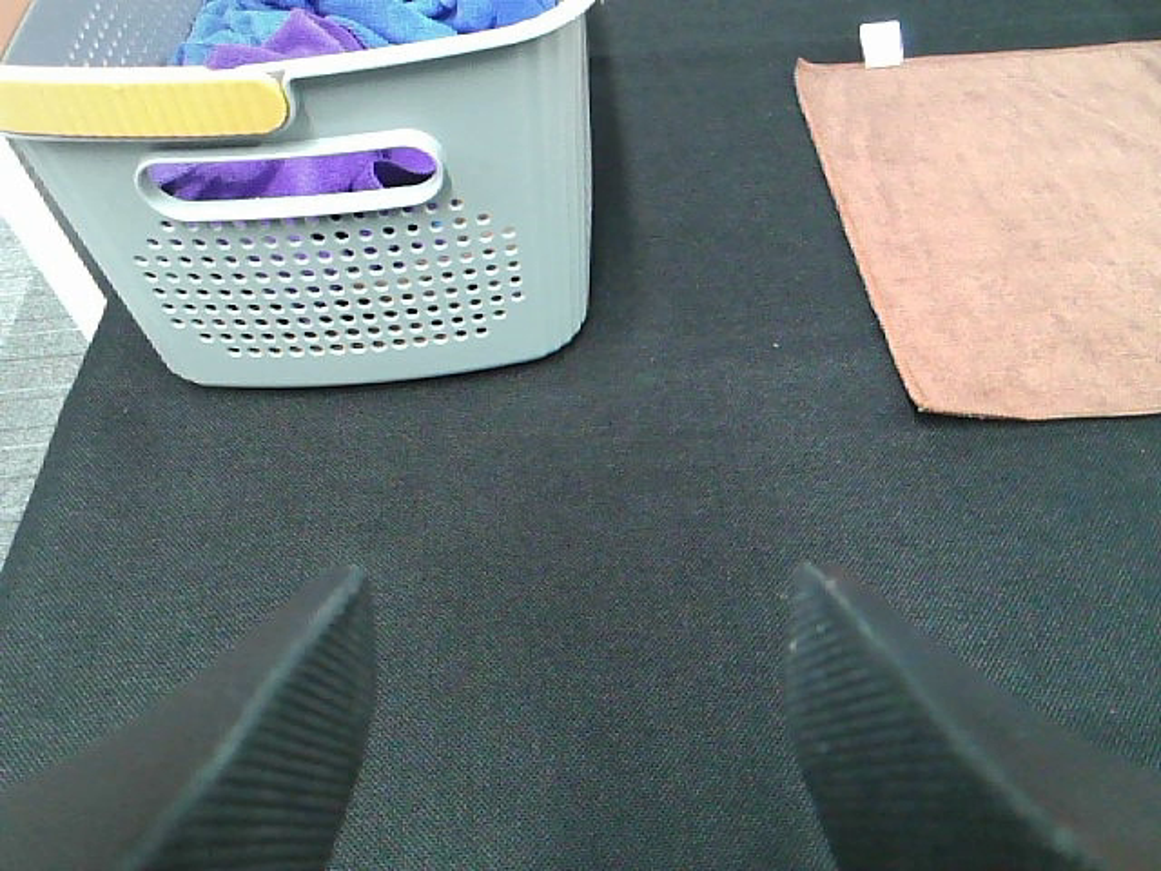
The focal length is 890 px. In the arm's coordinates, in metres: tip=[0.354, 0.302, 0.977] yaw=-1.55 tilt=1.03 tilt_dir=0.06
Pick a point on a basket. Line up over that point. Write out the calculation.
Basket: at (365, 273)
Spot straight below the gripper: below the image
Offset right in the image ≈ -0.099 m
Offset up in the image ≈ 0.239 m
Image right, in the arm's axes = (cos(yaw), sin(yaw)) = (cos(-1.55), sin(-1.55)) = (0.021, -1.000)
Image up, in the arm's axes = (-sin(yaw), cos(yaw)) = (1.000, 0.021)
Move = offset right × image right + offset up × image up = -0.099 × (0.021, -1.000) + 0.239 × (1.000, 0.021) = (0.237, 0.104) m
Target = tip + move = (0.354, 0.302) + (0.237, 0.104) = (0.591, 0.406) m
Length of the move = √(0.237² + 0.104²) = 0.259 m
Lined up to begin with (within 0.02 m)? 0.259 ≥ 0.02, so no
